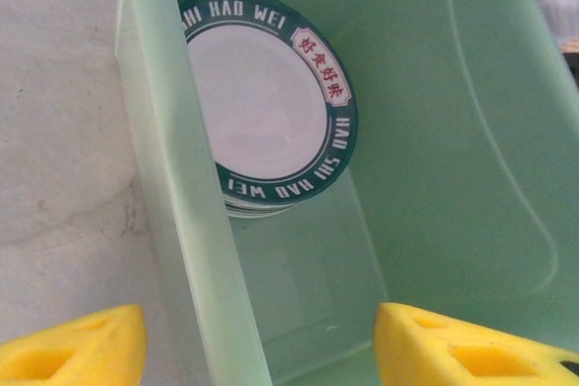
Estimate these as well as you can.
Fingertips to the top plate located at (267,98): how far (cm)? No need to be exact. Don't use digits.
twenty-five centimetres

